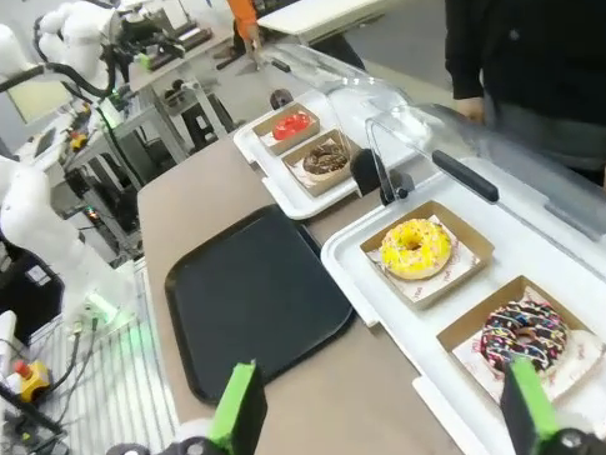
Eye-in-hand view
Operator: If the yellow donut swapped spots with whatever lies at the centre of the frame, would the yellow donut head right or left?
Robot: left
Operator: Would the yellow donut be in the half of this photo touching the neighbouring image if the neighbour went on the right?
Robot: yes
